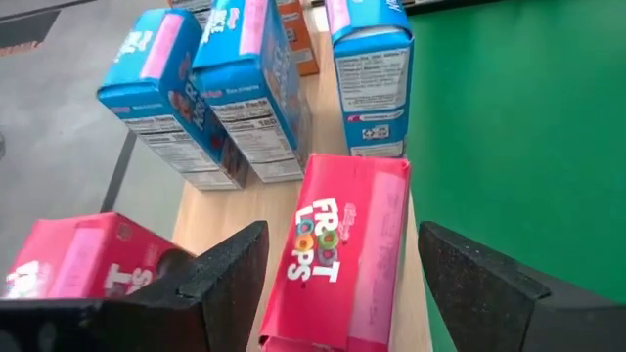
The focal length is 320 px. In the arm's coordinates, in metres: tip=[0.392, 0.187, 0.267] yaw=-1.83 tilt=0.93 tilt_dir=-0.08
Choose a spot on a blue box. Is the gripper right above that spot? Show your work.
Blue box: pixel (368, 23)
Where the gripper would land: (345, 234)
Error right in the image: about 0.019 m
Error up in the image: about 0.101 m
Image right, in the arm's axes = (cos(yaw), sin(yaw)) = (cos(-1.83), sin(-1.83)) = (-0.256, -0.967)
Image up, in the arm's axes = (-sin(yaw), cos(yaw)) = (0.967, -0.256)
Move = error right * image right + error up * image up = 0.019 * (-0.256, -0.967) + 0.101 * (0.967, -0.256) = (0.093, -0.044) m
Goal = tip + move = (0.392, 0.187) + (0.093, -0.044) = (0.485, 0.143) m
Distance to move = sqrt(0.093^2 + (-0.044)^2) = 0.103 m
Lined up (within 0.02 m)? 0.103 >= 0.02, so no
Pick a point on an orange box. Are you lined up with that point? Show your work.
Orange box: pixel (305, 62)
Where the gripper would land: (345, 234)
Error right in the image: about -0.043 m
Error up in the image: about 0.216 m
Image right, in the arm's axes = (cos(yaw), sin(yaw)) = (cos(-1.83), sin(-1.83)) = (-0.256, -0.967)
Image up, in the arm's axes = (-sin(yaw), cos(yaw)) = (0.967, -0.256)
Move = error right * image right + error up * image up = -0.043 * (-0.256, -0.967) + 0.216 * (0.967, -0.256) = (0.220, -0.014) m
Goal = tip + move = (0.392, 0.187) + (0.220, -0.014) = (0.612, 0.173) m
Distance to move = sqrt(0.220^2 + (-0.014)^2) = 0.220 m
Lined up (within 0.02 m)? 0.220 >= 0.02, so no
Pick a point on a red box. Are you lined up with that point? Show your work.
Red box: pixel (92, 255)
Where the gripper would land: (345, 234)
Error right in the image: about -0.102 m
Error up in the image: about -0.001 m
Image right, in the arm's axes = (cos(yaw), sin(yaw)) = (cos(-1.83), sin(-1.83)) = (-0.256, -0.967)
Image up, in the arm's axes = (-sin(yaw), cos(yaw)) = (0.967, -0.256)
Move = error right * image right + error up * image up = -0.102 * (-0.256, -0.967) + (-0.001) * (0.967, -0.256) = (0.025, 0.099) m
Goal = tip + move = (0.392, 0.187) + (0.025, 0.099) = (0.417, 0.286) m
Distance to move = sqrt(0.025^2 + 0.099^2) = 0.102 m
Lined up (within 0.02 m)? 0.102 >= 0.02, so no
